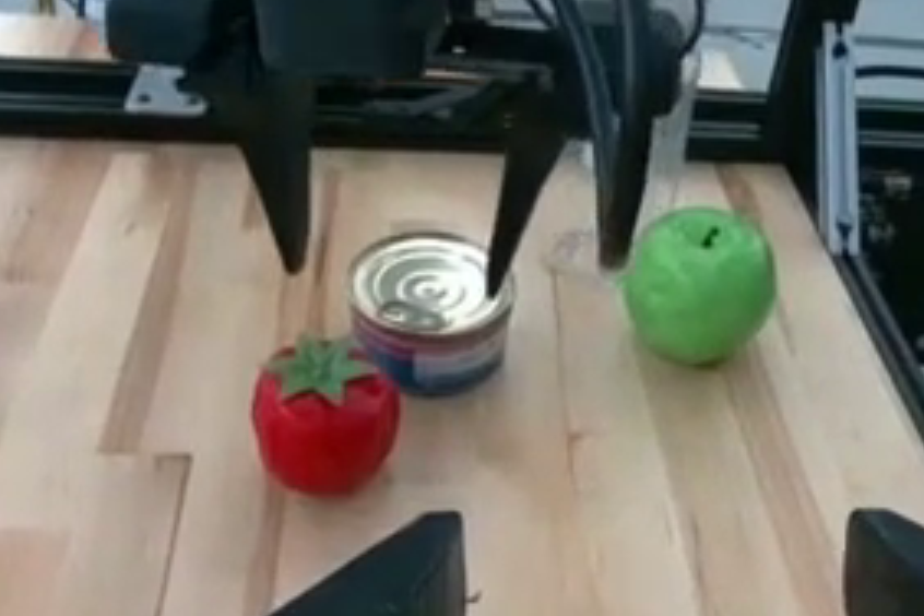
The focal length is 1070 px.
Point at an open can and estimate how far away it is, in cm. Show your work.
Location: (427, 312)
Edge pixels: (352, 312), (509, 312)
Size in the image = 509 - 352 = 157 px
Real size ~ 7.7 cm
Depth = focal length * real size / size in the image = 1070 * 7.7 / 157 = 52.5 cm
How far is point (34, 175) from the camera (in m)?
0.644
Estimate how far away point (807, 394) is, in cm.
56.8
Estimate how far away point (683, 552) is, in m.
0.477
